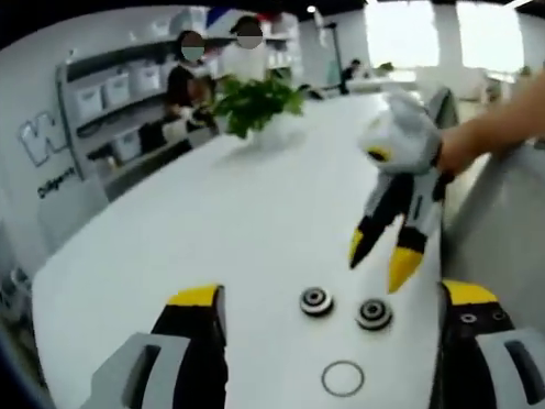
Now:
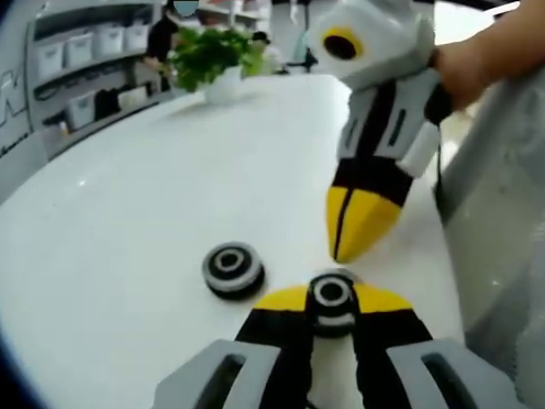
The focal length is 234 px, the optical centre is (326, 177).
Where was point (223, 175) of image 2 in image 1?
[294, 231]
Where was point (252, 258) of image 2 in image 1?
[326, 294]
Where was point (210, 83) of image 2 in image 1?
[259, 130]
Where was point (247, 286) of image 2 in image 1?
[325, 309]
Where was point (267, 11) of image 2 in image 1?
[295, 31]
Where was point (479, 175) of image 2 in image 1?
[472, 229]
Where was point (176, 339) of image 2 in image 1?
[285, 340]
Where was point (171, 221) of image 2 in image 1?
[265, 270]
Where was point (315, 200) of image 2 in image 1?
hidden
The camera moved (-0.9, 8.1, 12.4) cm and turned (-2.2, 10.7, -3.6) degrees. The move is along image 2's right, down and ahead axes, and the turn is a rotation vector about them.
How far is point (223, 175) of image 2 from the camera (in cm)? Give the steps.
Same point in image 1: (294, 231)
Lens distortion: too large to triangulate
Estimated depth ≈ 28.6 cm
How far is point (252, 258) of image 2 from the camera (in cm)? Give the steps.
Same point in image 1: (326, 294)
Lens distortion: too large to triangulate
Estimated depth ≈ 14.6 cm
